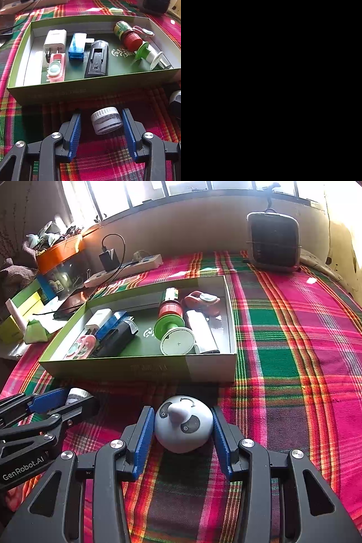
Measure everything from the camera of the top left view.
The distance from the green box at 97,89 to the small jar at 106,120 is 37 mm.
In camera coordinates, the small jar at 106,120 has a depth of 105 mm.
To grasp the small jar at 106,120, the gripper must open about 27 mm.
